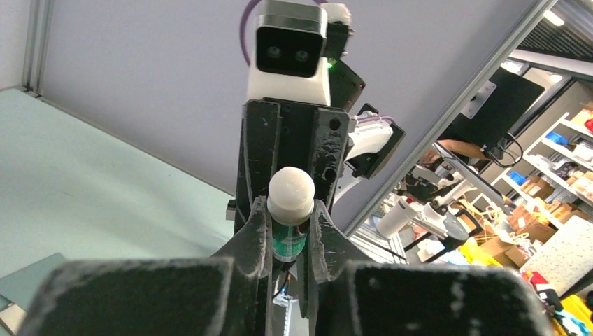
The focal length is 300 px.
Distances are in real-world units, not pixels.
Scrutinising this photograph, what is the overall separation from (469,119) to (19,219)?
3.661ft

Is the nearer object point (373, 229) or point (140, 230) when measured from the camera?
point (140, 230)

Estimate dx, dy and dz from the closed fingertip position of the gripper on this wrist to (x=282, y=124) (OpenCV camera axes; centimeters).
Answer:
(-1.0, -4.9, 5.8)

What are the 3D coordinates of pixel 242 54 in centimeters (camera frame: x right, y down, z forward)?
(-14.8, -29.7, 78.6)

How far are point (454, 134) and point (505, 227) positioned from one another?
336.2 cm

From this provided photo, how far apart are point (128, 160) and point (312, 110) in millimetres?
744

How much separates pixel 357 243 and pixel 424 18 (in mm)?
702

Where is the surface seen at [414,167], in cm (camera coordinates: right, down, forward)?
(40.6, -0.3, 105.3)

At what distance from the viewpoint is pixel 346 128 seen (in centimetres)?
20.5

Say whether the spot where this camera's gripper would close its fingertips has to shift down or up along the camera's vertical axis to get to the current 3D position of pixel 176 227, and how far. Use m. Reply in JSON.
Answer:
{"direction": "down", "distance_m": 0.117}

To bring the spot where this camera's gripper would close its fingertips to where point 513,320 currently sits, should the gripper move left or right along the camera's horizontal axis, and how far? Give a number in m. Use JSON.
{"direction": "right", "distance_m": 0.023}

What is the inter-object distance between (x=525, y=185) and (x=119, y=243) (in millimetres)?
5094

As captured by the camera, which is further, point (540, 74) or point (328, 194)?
point (540, 74)

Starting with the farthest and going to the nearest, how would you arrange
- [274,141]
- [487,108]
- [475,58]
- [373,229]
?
[373,229]
[487,108]
[475,58]
[274,141]

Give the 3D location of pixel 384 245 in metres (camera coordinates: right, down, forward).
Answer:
(0.323, 0.288, 1.126)

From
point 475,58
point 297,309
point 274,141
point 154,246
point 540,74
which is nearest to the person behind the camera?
point 274,141

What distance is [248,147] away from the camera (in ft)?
0.646

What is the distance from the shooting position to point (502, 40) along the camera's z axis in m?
0.723

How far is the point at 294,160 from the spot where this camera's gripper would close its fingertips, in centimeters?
6.6

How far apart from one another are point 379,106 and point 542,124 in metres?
4.631

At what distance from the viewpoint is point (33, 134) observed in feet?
2.298

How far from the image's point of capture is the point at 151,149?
932 millimetres

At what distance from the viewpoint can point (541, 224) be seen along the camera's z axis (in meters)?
3.555

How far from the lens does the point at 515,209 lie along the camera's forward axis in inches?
154.50

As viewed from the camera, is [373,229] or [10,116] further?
[373,229]

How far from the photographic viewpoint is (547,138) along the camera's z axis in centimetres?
416.7

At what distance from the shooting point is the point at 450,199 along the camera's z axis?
57.08 inches
